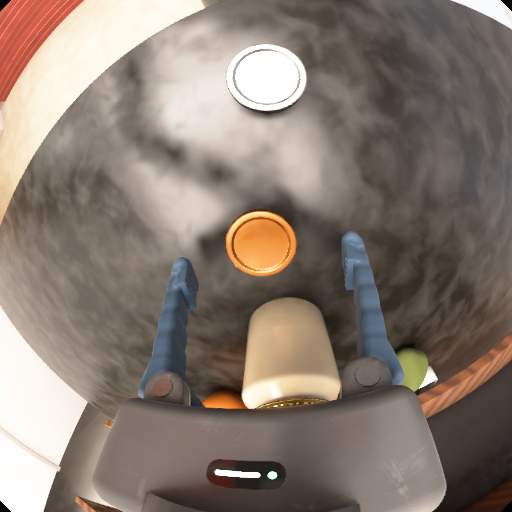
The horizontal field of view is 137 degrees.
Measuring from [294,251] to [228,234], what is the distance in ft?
0.187

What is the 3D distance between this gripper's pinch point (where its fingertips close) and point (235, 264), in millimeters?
29

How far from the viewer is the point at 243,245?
0.592 ft

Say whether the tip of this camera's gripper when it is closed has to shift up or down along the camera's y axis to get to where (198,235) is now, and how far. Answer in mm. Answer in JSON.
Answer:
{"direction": "up", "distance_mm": 23}

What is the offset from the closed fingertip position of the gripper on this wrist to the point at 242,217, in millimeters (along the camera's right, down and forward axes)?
(-19, -35, -9)

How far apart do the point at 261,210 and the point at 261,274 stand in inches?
2.27

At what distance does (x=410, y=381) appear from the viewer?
21.5 cm

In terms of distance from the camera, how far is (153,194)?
176mm

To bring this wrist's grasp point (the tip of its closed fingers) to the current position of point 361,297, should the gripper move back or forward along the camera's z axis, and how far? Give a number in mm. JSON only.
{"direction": "back", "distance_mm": 78}

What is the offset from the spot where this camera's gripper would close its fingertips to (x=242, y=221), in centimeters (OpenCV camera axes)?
(-1.9, -3.2, -0.8)

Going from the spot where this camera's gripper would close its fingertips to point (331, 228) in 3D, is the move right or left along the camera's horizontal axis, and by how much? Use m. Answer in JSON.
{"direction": "right", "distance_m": 0.060}

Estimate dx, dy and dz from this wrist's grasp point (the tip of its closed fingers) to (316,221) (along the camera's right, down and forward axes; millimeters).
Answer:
(45, -35, 6)

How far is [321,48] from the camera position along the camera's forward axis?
0.111m

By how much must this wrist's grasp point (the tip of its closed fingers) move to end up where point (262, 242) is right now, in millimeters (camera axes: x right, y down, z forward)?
(-3, -15, 2)

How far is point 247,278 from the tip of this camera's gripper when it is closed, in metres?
0.043

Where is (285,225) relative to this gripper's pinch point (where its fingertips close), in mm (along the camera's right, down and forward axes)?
(15, -28, -8)

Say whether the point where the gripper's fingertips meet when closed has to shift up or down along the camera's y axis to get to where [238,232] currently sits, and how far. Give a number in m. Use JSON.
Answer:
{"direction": "up", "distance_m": 0.023}

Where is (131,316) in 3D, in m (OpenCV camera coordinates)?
(-0.170, 0.083, 0.250)

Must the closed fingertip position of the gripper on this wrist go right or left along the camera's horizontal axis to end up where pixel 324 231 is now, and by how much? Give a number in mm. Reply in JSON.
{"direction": "right", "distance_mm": 53}

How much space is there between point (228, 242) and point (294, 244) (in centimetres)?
5.5
